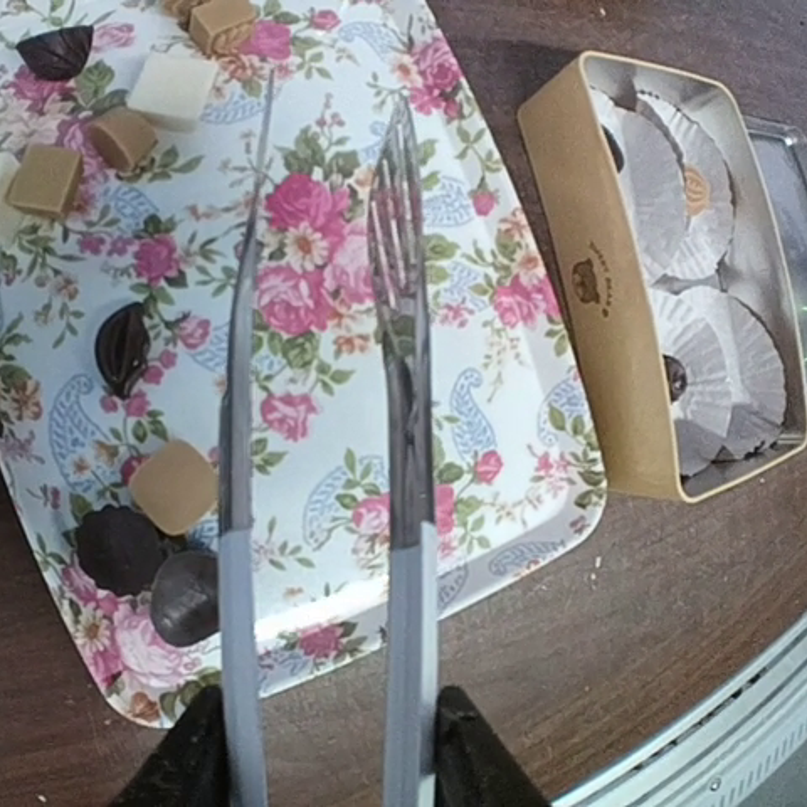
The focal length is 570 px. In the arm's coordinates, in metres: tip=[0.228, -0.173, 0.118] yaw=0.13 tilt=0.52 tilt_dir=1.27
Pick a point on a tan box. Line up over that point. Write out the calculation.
Tan box: pixel (602, 284)
Where the gripper would land: (260, 579)
Error right in the picture ≈ 0.132 m
Error up in the picture ≈ 0.113 m
Picture right, in the arm's axes = (cos(yaw), sin(yaw)) = (cos(0.13), sin(0.13)) = (0.992, 0.130)
Picture up, in the arm's axes = (-sin(yaw), cos(yaw)) = (-0.130, 0.992)
Move = error right × picture right + error up × picture up = 0.132 × (0.992, 0.130) + 0.113 × (-0.130, 0.992) = (0.116, 0.129) m
New position = tip + move = (0.228, -0.173) + (0.116, 0.129) = (0.344, -0.044) m
Distance to move = √(0.116² + 0.129²) = 0.173 m
Lined up before the move (within 0.02 m)? 0.173 ≥ 0.02, so no
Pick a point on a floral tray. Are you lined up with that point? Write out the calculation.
Floral tray: pixel (150, 236)
Where the gripper would land: (260, 579)
Error right in the picture ≈ -0.041 m
Error up in the picture ≈ 0.122 m
Picture right, in the arm's axes = (cos(yaw), sin(yaw)) = (cos(0.13), sin(0.13)) = (0.992, 0.130)
Picture up, in the arm's axes = (-sin(yaw), cos(yaw)) = (-0.130, 0.992)
Move = error right × picture right + error up × picture up = -0.041 × (0.992, 0.130) + 0.122 × (-0.130, 0.992) = (-0.057, 0.116) m
New position = tip + move = (0.228, -0.173) + (-0.057, 0.116) = (0.171, -0.057) m
Distance to move = √((-0.057)² + 0.116²) = 0.129 m
Lined up (within 0.02 m)? 0.129 ≥ 0.02, so no
